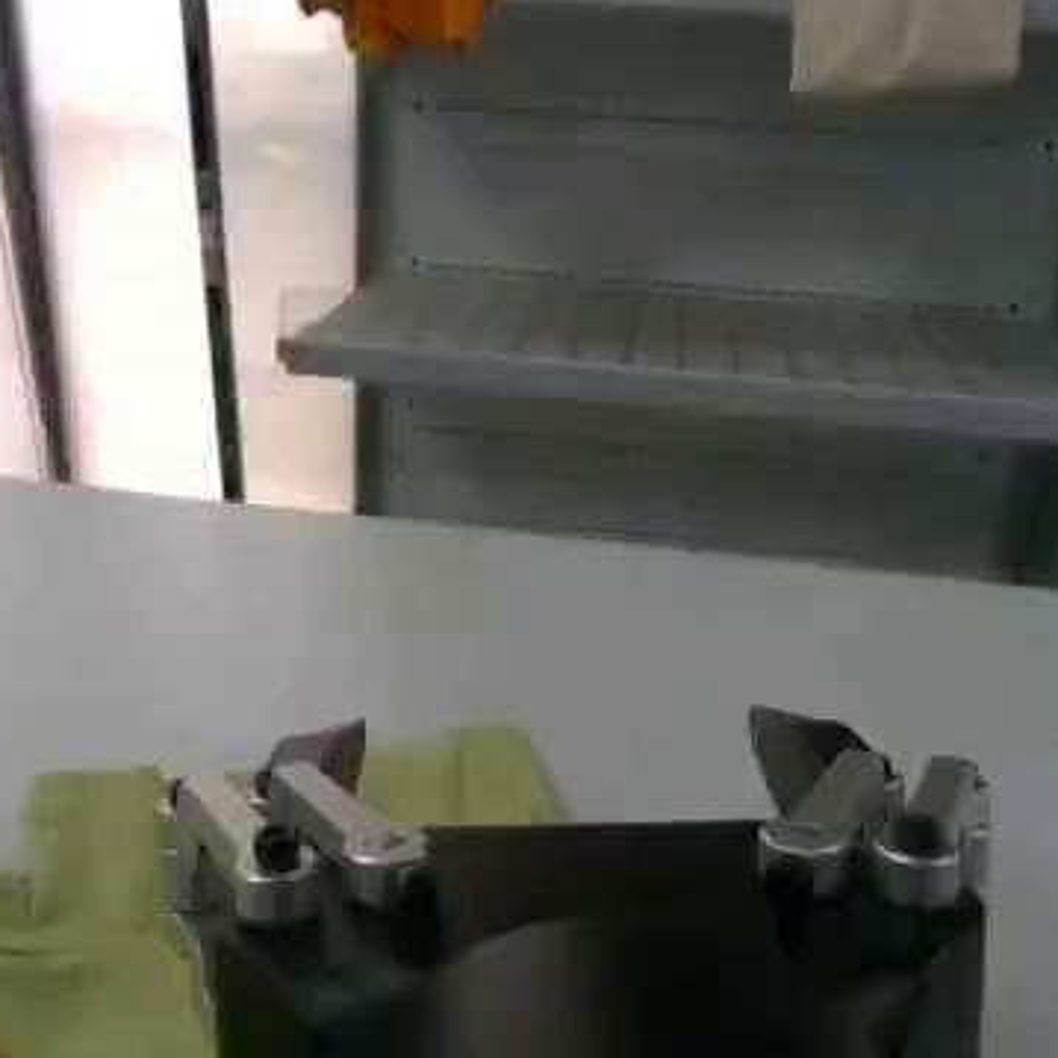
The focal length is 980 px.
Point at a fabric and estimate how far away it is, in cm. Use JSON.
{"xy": [894, 30], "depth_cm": 83.1}
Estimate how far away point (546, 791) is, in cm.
30.1
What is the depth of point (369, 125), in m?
1.278
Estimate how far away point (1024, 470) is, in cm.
128.6
